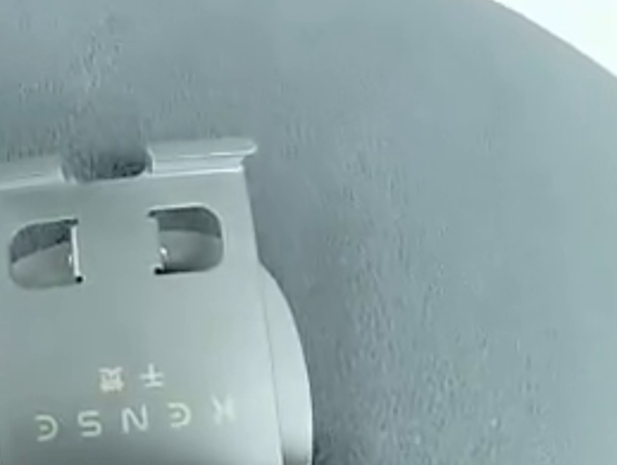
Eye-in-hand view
Is the spot at 175,41 more than 6 centimeters from where the picture was taken?
Yes
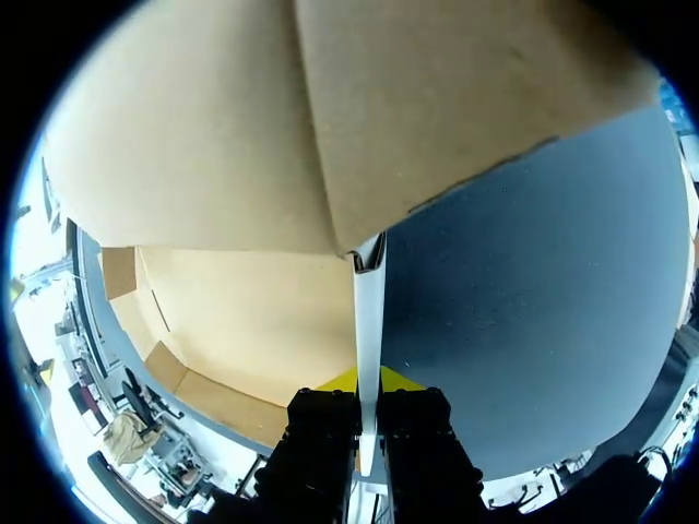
Is the spot at 303,296 more than 4.8 centimeters from where the picture was taken?
Yes
